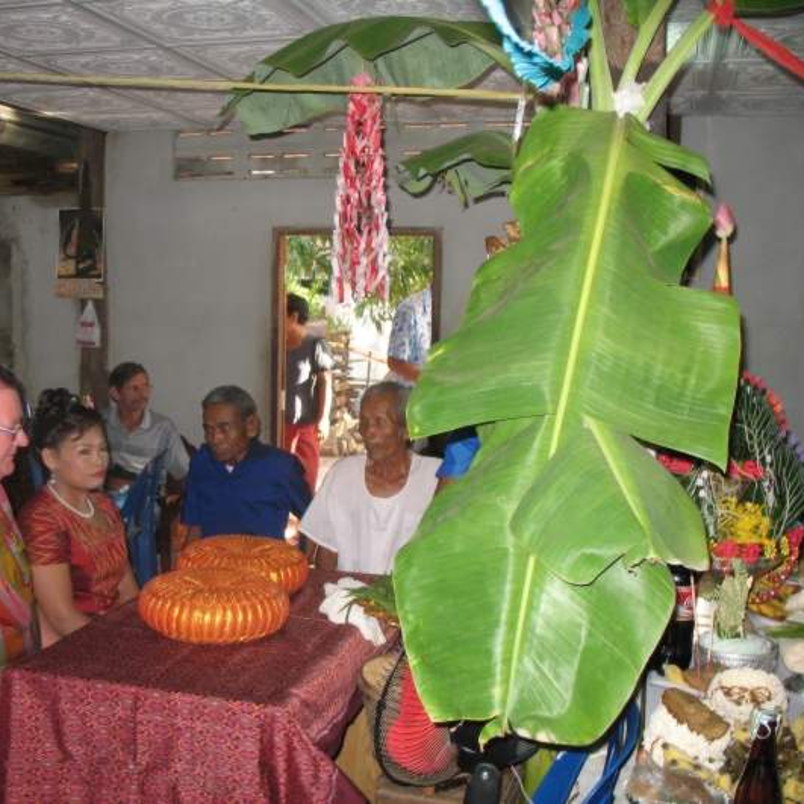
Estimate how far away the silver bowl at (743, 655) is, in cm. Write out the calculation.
Endpoints: (697, 645), (778, 655)
Actual size ≈ 20.8 cm
Size in the image = √((778 - 697)² + (655 - 645)²) = 82 px
Focal length ≈ 830 px
Depth = focal length × actual size / size in the image = 830 × 20.8 / 82 = 210.5 cm
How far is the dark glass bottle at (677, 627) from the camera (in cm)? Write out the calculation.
Endpoints: (681, 565), (661, 671)
Actual size ≈ 27.9 cm
Size in the image = √((681 - 661)² + (671 - 565)²) = 108 px
Depth = focal length × actual size / size in the image = 830 × 27.9 / 108 = 214.4 cm
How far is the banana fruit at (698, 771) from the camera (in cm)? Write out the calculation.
Endpoints: (662, 751), (734, 786)
Actual size ≈ 15.7 cm
Size in the image = √((734 - 662)² + (786 - 751)²) = 80 px
Depth = focal length × actual size / size in the image = 830 × 15.7 / 80 = 162.9 cm
